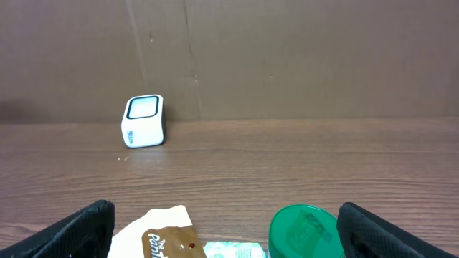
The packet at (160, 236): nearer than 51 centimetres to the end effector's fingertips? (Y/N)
Y
